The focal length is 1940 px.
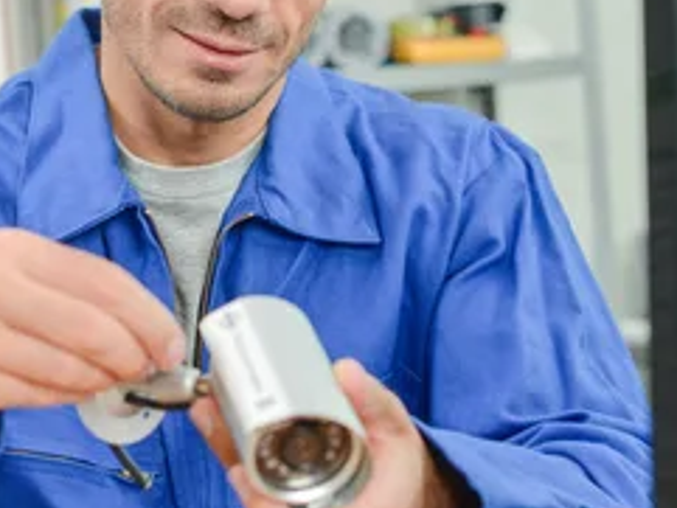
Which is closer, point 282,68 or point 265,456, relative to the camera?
point 265,456

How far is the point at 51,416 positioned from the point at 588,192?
247cm

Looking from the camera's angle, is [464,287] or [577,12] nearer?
[464,287]

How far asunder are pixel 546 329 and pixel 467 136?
20 cm

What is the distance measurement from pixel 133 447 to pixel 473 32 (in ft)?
6.74

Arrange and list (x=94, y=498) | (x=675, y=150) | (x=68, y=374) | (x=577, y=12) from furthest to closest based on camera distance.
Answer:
(x=577, y=12), (x=94, y=498), (x=68, y=374), (x=675, y=150)

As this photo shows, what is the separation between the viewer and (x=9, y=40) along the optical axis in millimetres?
3108

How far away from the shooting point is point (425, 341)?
1.45m

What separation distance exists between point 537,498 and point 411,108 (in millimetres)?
558

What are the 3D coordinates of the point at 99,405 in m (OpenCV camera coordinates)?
(-0.12, 0.08, 0.96)

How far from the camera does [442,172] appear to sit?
58.5 inches

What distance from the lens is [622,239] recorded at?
3.77m

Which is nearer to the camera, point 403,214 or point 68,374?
point 68,374

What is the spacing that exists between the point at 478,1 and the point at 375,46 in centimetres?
23

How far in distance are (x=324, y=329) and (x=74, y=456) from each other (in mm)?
209

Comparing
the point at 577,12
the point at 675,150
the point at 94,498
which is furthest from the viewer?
the point at 577,12

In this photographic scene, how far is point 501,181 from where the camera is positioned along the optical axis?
1.50 m

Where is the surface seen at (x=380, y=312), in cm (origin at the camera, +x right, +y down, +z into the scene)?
(3, 4, 142)

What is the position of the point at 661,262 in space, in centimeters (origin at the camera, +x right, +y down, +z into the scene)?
(13, 0, 77)

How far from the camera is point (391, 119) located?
1.56 metres

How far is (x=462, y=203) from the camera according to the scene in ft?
4.83

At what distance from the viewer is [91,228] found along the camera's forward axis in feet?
4.47

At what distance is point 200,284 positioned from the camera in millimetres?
1416
